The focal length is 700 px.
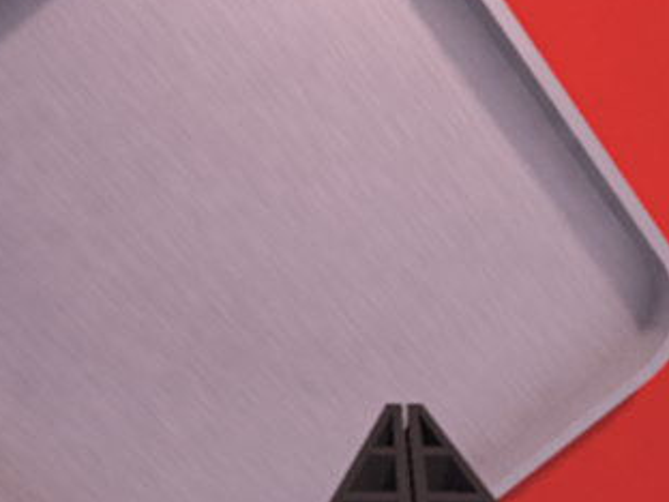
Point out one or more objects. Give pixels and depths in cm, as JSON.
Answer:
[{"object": "tray", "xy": [217, 224], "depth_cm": 29.8}]

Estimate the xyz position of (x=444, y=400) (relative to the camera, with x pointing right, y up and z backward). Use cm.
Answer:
(5.2, -6.9, -32.4)

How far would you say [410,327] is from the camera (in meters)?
0.315

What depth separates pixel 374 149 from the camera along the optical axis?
0.974 feet

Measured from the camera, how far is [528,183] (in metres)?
0.306

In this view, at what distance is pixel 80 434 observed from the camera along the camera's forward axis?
312mm

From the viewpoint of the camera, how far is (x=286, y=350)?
1.024 ft

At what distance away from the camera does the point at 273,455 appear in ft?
1.057

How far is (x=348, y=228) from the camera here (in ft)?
0.994

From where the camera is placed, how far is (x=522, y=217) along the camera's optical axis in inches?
12.17
